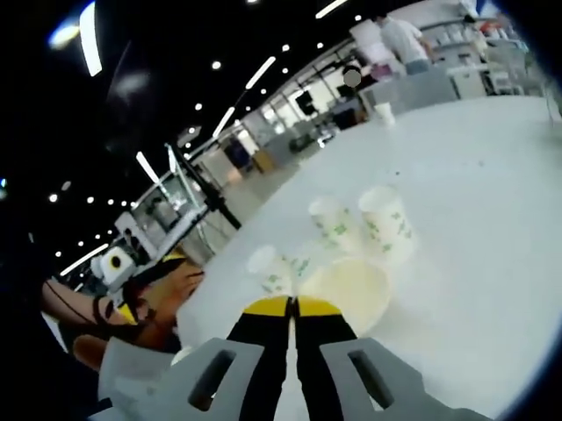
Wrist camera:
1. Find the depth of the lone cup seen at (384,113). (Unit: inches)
It's roughly 25.4in from the lens.
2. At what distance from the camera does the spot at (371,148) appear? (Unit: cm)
Depth: 55.3cm.
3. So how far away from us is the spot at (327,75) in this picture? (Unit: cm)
Close to 436.4cm.
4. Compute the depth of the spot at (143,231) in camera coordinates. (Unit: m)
That's 4.890m.
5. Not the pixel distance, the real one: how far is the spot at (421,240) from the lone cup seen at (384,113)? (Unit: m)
That's roughly 0.678m.
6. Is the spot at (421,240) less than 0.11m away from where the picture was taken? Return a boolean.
False
